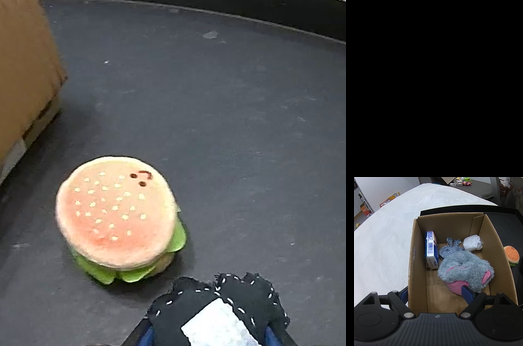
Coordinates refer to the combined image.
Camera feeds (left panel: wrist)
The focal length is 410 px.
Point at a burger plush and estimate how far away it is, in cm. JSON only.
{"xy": [115, 217], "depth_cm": 16.3}
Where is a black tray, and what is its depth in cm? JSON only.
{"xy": [310, 131], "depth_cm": 22.7}
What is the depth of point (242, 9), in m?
0.285
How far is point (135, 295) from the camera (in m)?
0.177
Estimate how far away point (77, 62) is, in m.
0.268
